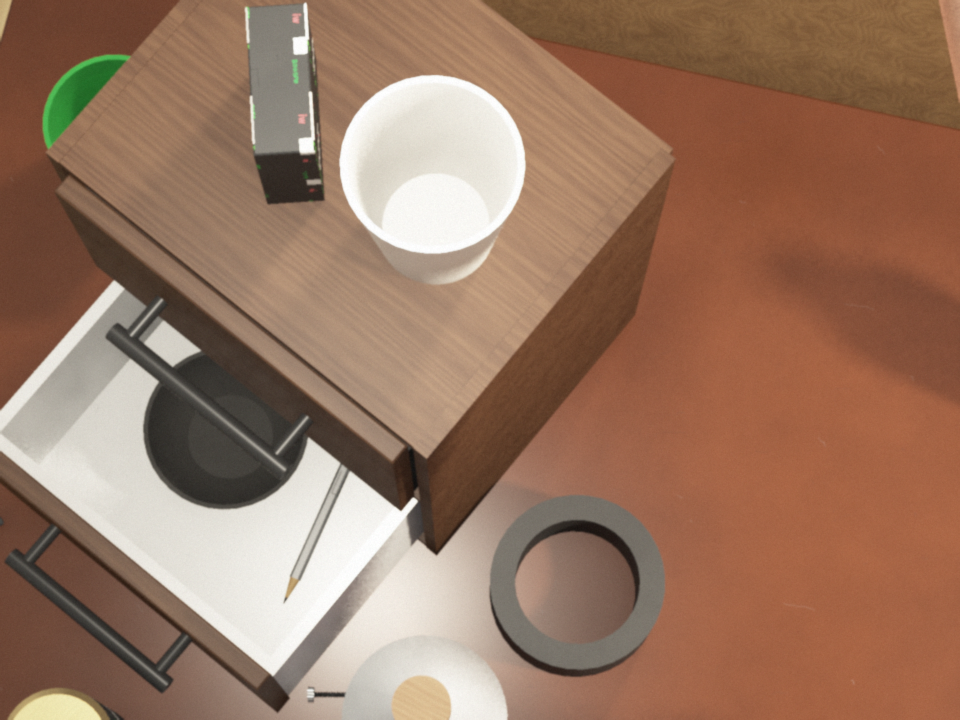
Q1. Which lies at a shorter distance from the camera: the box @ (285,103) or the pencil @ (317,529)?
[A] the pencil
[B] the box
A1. [B]

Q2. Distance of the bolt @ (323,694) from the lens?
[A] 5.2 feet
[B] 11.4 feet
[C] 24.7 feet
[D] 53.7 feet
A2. [A]

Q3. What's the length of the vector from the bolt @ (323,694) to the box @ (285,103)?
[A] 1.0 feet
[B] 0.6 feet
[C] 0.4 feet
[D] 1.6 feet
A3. [D]

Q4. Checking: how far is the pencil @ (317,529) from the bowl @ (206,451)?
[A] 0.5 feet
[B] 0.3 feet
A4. [B]

